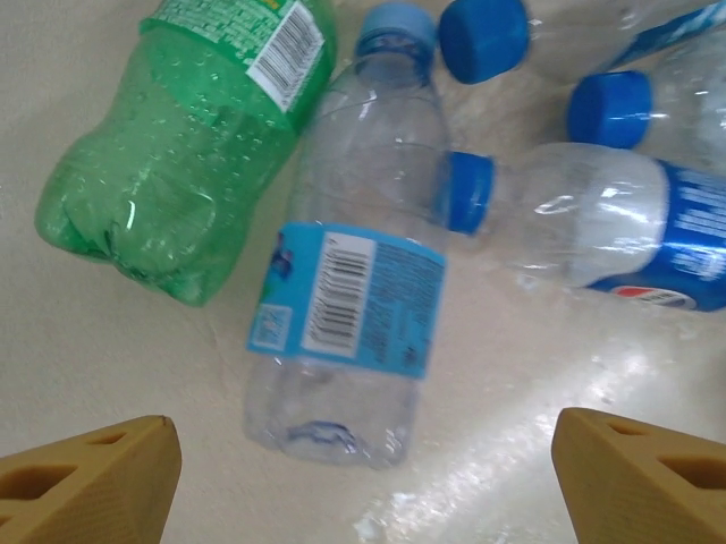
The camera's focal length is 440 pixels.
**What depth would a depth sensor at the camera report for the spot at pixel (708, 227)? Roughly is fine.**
Depth: 146 mm.

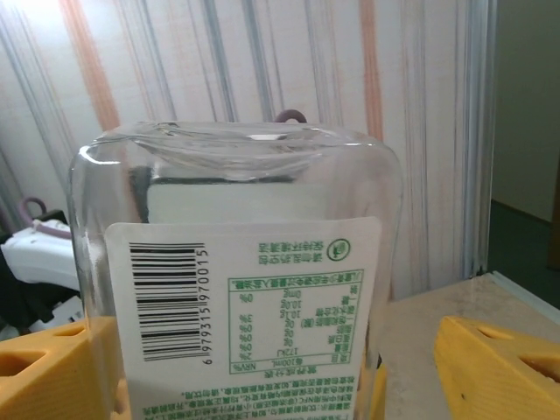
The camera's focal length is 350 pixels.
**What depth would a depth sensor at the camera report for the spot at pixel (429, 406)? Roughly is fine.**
Depth: 565 mm.

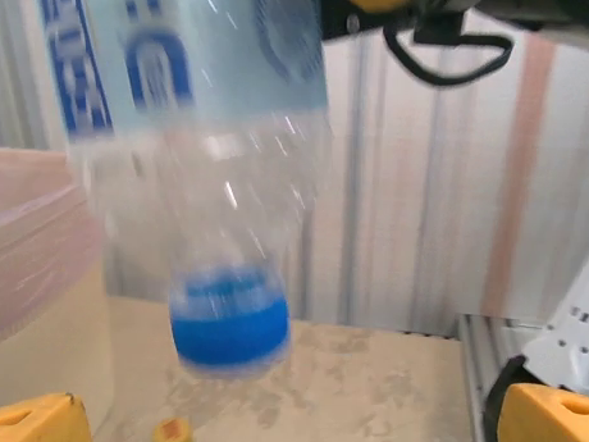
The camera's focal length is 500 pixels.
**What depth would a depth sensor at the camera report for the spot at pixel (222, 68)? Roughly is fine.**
Depth: 106 mm.

